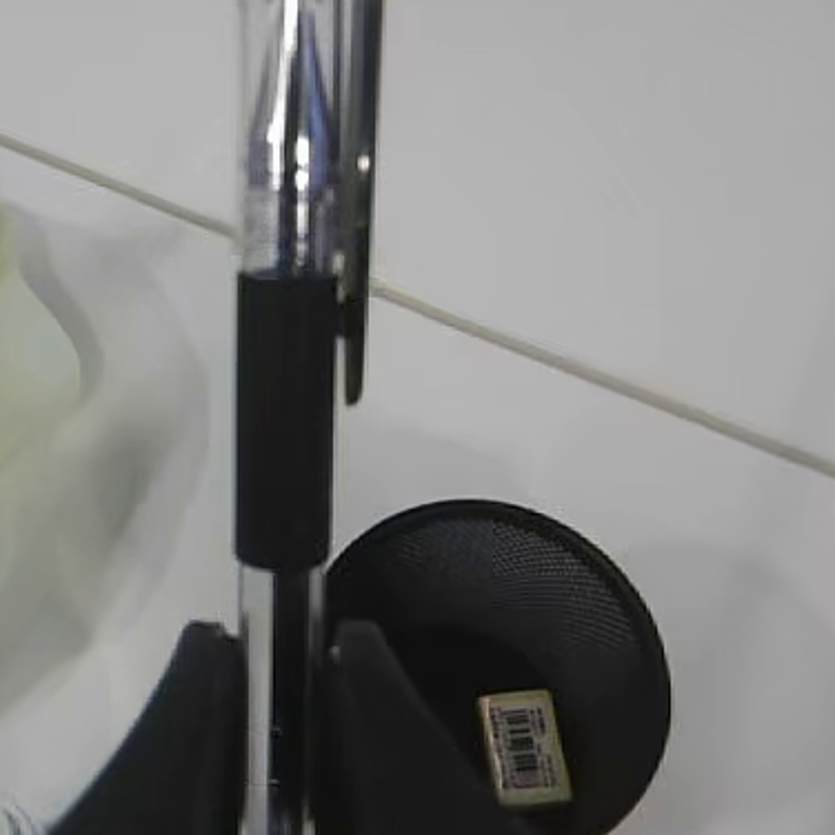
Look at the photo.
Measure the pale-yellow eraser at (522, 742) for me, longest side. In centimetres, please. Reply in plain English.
3.4 cm.
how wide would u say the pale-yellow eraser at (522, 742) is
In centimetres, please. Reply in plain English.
2.2 cm, roughly.
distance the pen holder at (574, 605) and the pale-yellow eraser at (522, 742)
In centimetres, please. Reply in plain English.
About 6.3 cm apart.
